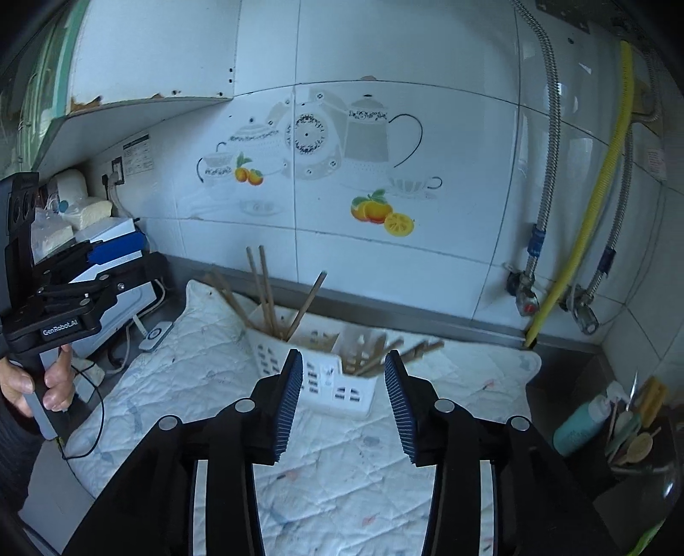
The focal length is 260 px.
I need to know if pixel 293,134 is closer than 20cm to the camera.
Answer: nope
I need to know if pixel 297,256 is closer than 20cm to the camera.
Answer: nope
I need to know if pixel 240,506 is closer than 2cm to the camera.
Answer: nope
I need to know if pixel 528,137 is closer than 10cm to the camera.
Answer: nope
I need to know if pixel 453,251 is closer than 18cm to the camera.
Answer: nope
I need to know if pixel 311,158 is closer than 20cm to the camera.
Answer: nope
